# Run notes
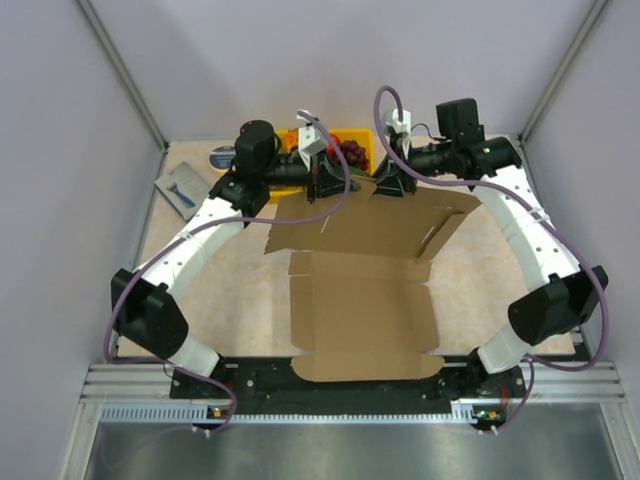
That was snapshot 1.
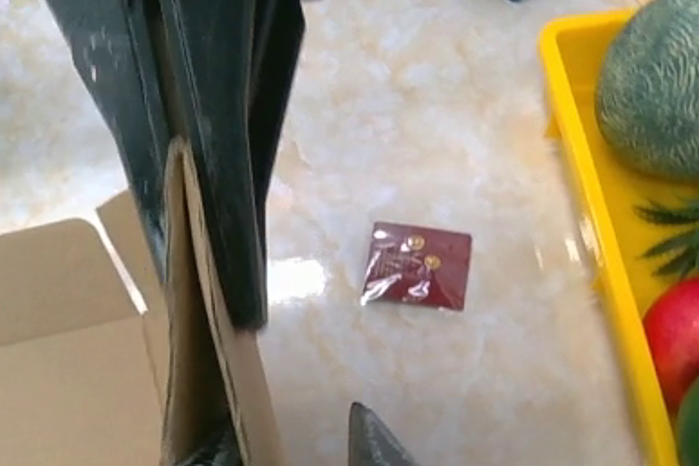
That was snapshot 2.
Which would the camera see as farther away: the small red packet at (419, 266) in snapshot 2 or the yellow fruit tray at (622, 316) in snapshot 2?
small red packet
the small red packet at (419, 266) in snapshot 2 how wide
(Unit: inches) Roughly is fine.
3
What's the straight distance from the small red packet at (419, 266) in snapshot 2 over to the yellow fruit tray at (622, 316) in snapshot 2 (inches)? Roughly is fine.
6
